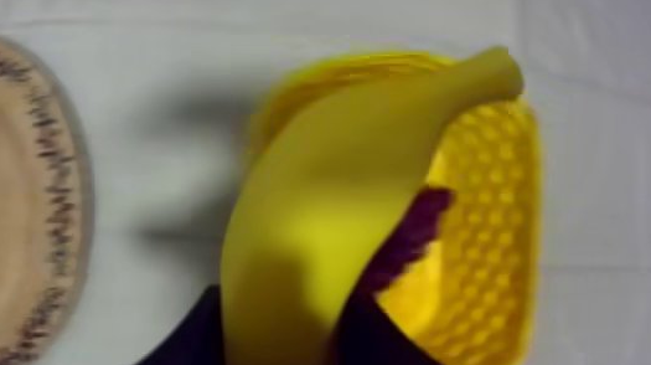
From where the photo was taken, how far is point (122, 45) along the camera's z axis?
34.1 cm

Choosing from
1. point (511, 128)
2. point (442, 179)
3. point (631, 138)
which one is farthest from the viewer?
point (631, 138)

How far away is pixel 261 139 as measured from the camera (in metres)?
0.253

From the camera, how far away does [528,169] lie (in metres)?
0.292

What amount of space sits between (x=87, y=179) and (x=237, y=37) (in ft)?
0.514

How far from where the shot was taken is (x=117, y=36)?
1.116 feet

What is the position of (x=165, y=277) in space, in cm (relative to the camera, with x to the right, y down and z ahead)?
(-11.9, 7.1, 34.0)

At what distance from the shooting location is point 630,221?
409mm

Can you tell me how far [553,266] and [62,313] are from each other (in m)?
0.409

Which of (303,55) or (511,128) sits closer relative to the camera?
(511,128)

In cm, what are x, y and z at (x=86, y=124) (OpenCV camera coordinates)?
(-18.2, -4.5, 33.4)

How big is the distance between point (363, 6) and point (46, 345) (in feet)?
1.207

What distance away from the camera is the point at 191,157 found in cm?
34.7

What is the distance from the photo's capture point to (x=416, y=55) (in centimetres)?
27.0

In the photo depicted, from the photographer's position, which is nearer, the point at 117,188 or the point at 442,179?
the point at 117,188

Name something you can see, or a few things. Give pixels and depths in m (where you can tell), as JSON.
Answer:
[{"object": "yellow banana", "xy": [332, 204]}, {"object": "yellow basket", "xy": [486, 253], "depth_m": 0.332}]

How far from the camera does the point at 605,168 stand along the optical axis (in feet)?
1.328

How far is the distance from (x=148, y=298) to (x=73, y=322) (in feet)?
0.219
